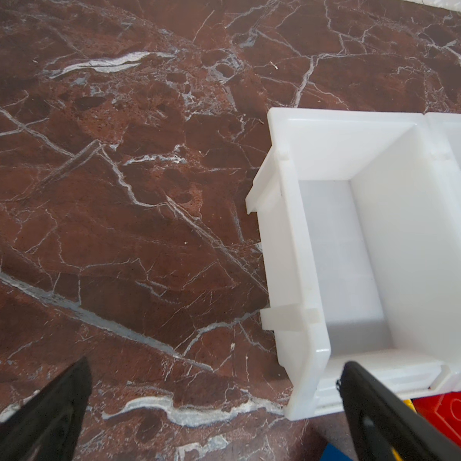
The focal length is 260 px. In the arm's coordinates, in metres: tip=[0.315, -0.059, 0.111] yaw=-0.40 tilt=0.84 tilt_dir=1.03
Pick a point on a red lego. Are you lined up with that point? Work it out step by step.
Red lego: at (455, 412)
Spot straight below the gripper: (191, 357)
Error right in the image: about 0.188 m
Error up in the image: about -0.036 m
Image right, in the arm's axes = (cos(yaw), sin(yaw)) = (cos(-0.40), sin(-0.40)) = (0.921, -0.389)
Image up, in the arm's axes = (-sin(yaw), cos(yaw)) = (0.389, 0.921)
Move = error right * image right + error up * image up = 0.188 * (0.921, -0.389) + (-0.036) * (0.389, 0.921) = (0.159, -0.106) m
Target = tip + move = (0.315, -0.059) + (0.159, -0.106) = (0.474, -0.165) m
Length of the move = sqrt(0.159^2 + (-0.106)^2) = 0.191 m
Lined up (within 0.02 m)? 0.191 >= 0.02, so no
